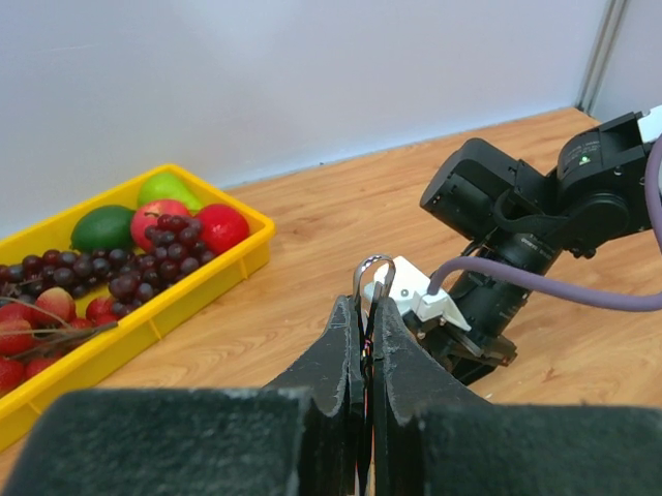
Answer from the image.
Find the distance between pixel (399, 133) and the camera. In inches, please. Roughly 33.4 in.
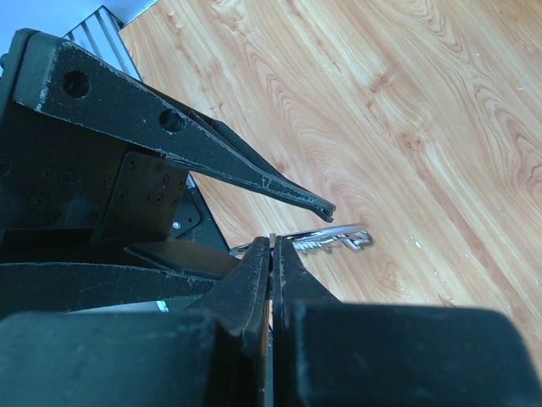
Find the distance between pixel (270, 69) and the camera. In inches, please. Roughly 20.1 in.
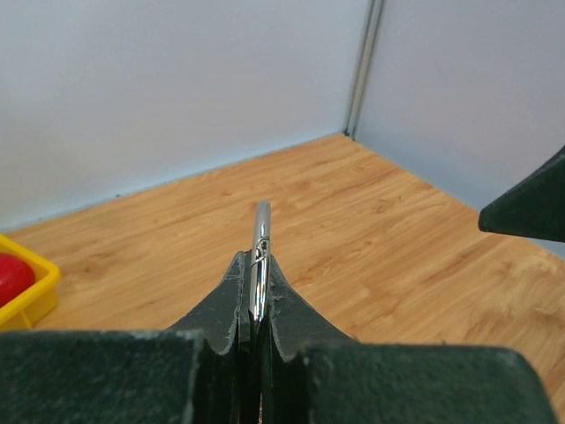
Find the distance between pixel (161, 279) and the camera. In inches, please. Roughly 21.7 in.
